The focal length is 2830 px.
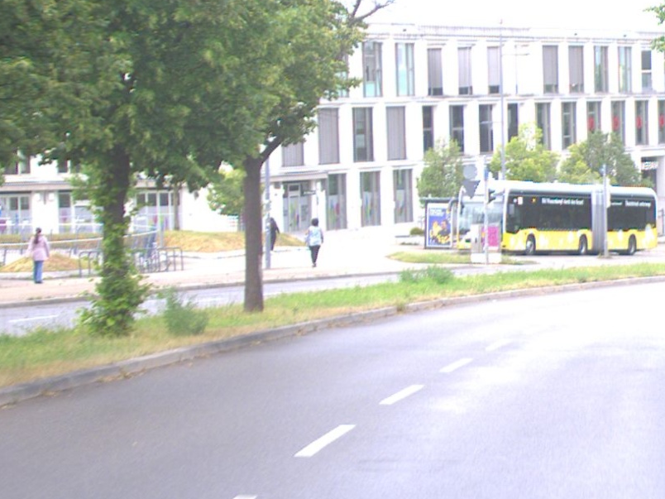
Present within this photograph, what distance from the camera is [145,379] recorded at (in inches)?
1115

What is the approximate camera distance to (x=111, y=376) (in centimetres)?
2807

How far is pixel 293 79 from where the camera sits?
4413 cm

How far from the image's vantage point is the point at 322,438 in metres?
20.5

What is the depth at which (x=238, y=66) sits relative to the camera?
117ft

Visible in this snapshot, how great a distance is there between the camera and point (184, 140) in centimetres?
3587

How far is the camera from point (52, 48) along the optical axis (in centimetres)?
2573
